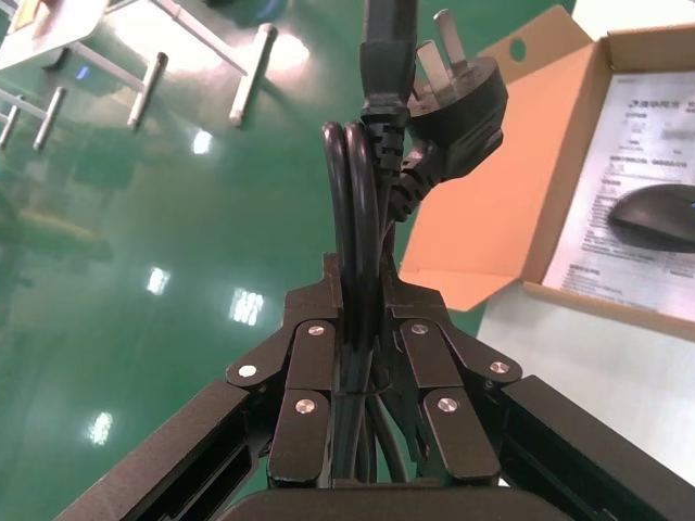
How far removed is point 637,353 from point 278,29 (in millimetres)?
2114

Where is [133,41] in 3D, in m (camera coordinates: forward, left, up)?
(2.757, 1.278, 1.304)

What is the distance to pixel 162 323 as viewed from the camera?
1.975 m

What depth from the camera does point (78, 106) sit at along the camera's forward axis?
2882mm

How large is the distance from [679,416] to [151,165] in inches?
93.66

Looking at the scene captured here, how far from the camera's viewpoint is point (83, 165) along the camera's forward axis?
266.5 cm

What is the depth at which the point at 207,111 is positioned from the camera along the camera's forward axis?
87.49 inches

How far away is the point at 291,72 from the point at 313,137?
37.6 cm

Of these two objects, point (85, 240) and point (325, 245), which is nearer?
point (325, 245)

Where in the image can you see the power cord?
[431, 119]

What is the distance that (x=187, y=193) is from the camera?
2130 mm

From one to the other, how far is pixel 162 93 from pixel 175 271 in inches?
41.46

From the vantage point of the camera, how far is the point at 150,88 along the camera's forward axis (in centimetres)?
252.5

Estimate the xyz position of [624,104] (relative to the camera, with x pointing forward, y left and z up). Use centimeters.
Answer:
(48.9, -28.0, 15.8)

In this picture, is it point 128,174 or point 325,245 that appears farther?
point 128,174

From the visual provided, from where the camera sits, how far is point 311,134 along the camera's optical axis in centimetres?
185.5

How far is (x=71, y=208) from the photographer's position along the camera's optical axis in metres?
2.595
